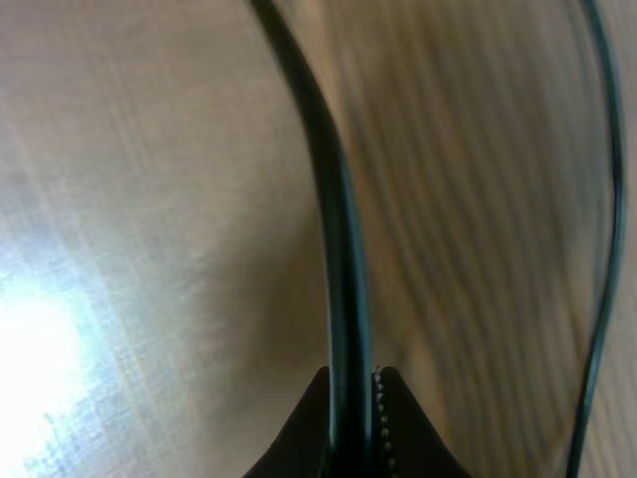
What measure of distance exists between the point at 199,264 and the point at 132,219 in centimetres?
2.1

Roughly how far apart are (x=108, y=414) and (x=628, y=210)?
203 millimetres

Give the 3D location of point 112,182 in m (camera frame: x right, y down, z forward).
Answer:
(-0.054, -0.015, 0.118)

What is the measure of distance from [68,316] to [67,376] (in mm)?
16

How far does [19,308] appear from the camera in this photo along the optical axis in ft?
0.373

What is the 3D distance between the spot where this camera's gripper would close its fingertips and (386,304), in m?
0.050

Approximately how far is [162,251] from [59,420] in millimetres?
50

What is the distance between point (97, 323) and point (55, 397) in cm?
2.1

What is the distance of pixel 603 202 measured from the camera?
0.545 feet

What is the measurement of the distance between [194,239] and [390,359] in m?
0.073

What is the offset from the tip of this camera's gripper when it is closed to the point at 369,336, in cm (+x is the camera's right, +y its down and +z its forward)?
(0.9, -0.2, 4.5)

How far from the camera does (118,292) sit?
0.392 feet

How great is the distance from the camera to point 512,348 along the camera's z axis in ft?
0.515

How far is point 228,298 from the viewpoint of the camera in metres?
0.128

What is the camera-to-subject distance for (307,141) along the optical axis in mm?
131

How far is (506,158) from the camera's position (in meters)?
0.152

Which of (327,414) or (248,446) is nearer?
(327,414)

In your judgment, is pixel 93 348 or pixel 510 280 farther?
pixel 510 280

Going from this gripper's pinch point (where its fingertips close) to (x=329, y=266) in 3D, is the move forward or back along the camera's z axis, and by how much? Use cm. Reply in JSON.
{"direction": "forward", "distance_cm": 4.0}

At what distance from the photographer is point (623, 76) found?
0.543ft

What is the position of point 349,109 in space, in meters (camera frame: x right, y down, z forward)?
(0.010, -0.040, 0.134)

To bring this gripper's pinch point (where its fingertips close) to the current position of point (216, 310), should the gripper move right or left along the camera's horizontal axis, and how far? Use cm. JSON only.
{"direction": "left", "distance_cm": 3.7}

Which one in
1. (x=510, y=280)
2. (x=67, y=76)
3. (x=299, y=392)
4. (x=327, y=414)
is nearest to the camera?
(x=327, y=414)

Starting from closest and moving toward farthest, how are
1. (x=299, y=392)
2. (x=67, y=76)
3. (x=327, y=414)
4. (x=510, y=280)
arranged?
(x=327, y=414) → (x=67, y=76) → (x=299, y=392) → (x=510, y=280)

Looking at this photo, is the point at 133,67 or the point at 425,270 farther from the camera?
the point at 425,270

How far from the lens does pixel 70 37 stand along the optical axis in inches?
4.48

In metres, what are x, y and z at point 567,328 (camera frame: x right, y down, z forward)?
(0.100, 0.036, 0.164)
